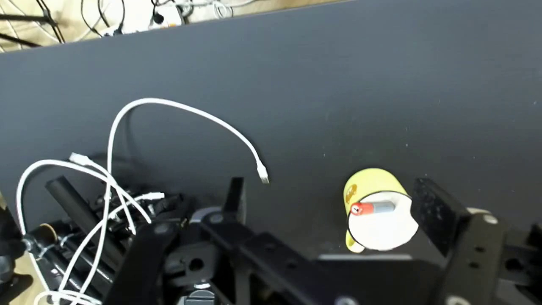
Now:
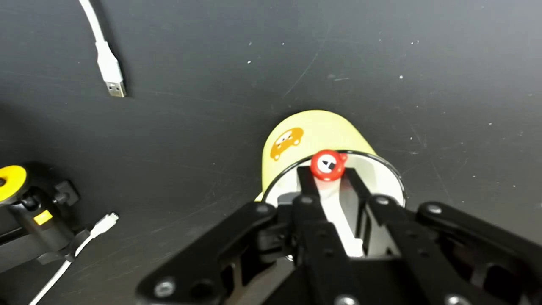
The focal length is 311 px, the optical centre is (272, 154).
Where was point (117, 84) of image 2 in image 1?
[266, 177]
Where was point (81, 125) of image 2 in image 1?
[250, 199]
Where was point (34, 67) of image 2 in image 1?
[230, 177]
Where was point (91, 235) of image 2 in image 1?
hidden
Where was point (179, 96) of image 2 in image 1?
[294, 177]
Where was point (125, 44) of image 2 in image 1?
[268, 159]
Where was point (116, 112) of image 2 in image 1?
[265, 190]
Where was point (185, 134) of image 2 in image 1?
[299, 195]
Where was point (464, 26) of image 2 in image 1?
[433, 113]
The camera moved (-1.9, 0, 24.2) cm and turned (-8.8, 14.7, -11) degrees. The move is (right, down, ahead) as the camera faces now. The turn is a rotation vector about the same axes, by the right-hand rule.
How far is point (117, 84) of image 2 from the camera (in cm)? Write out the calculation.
In image 1: (266, 177)
Lens distortion: small
With the camera's turn undone = (266, 177) rotated by (8.8, -14.7, 11) degrees = (184, 120)
Parallax in x = 184 - 117 = 67 px
Pixels from centre = 184 - 272 = -88 px
Depth = (focal length × move right - pixels from centre × move ahead) / parallax = (311 × (-1.9) - (-88) × 24.2) / 67 = (-590.9 - (-2129.6)) / 67 = 1538.7 / 67 = 23.0 cm
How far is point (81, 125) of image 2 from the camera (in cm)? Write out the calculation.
In image 1: (250, 199)
Lens distortion: small
With the camera's turn undone = (250, 199) rotated by (8.8, -14.7, 11) degrees = (163, 139)
Parallax in x = 163 - 81 = 82 px
Pixels from centre = 163 - 272 = -109 px
Depth = (focal length × move right - pixels from centre × move ahead) / parallax = (311 × (-1.9) - (-109) × 24.2) / 82 = (-590.9 - (-2637.8)) / 82 = 2046.9 / 82 = 25.0 cm
